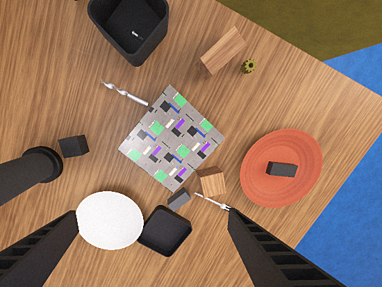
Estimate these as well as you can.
What is the depth value of the block located at (178, 198)?
1. 0.450 metres 2. 0.203 metres 3. 0.670 metres 4. 0.302 metres
Answer: 1
What is the depth value of the drill bit located at (126, 94)?
1. 0.397 metres 2. 0.726 metres
Answer: 1
What is the depth value of the bowl located at (109, 220)?
1. 0.229 metres 2. 1.068 metres 3. 0.494 metres
Answer: 3
What is the depth value of the bin located at (129, 21)?
1. 0.761 metres 2. 0.363 metres
Answer: 2
Robot, how far up or down in your own frame do you need to shift to line up with the drill bit located at (126, 94)?
1. up by 0.106 metres 2. down by 0.106 metres
Answer: 1
What's the left-right separation from the fingertips to the bowl located at (109, 220)?
1. right by 0.150 metres 2. left by 0.150 metres
Answer: 2
Give the lateral move that would center the gripper on the bin located at (129, 21).
1. left by 0.066 metres 2. right by 0.066 metres
Answer: 1
